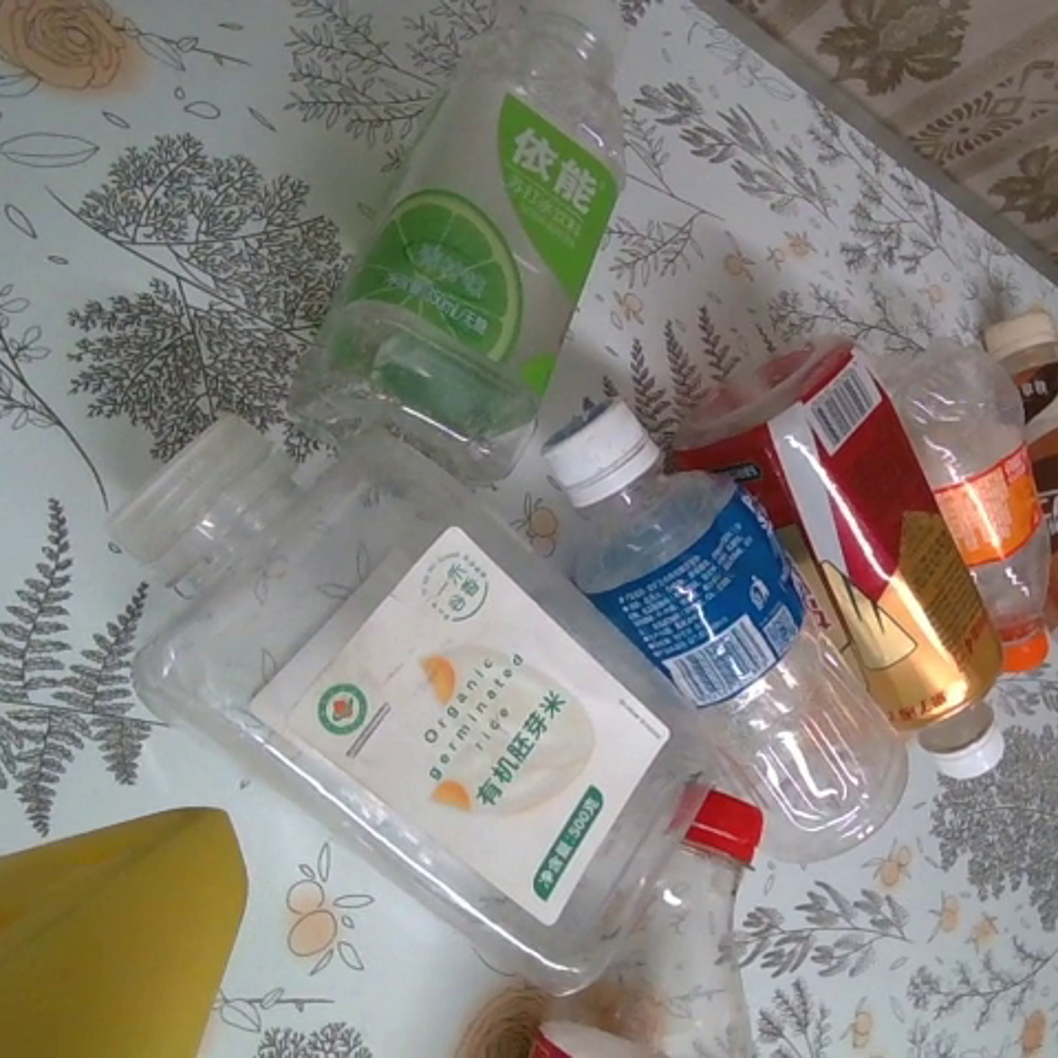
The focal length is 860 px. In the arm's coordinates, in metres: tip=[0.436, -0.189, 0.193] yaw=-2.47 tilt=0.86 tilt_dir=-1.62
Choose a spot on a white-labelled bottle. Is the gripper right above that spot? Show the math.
White-labelled bottle: at (457, 737)
Going straight down, the gripper lands at: (331, 757)
Error right in the image ~ 0.030 m
Error up in the image ~ 0.003 m
Image right, in the arm's axes = (cos(yaw), sin(yaw)) = (cos(-2.47), sin(-2.47)) = (-0.783, -0.622)
Image up, in the arm's axes = (-sin(yaw), cos(yaw)) = (0.622, -0.783)
Move = error right * image right + error up * image up = 0.030 * (-0.783, -0.622) + 0.003 * (0.622, -0.783) = (-0.022, -0.021) m
New position = tip + move = (0.436, -0.189) + (-0.022, -0.021) = (0.414, -0.210) m
Length of the move = sqrt((-0.022)**2 + (-0.021)**2) = 0.030 m
Lined up (within 0.02 m)? 0.030 >= 0.02, so no
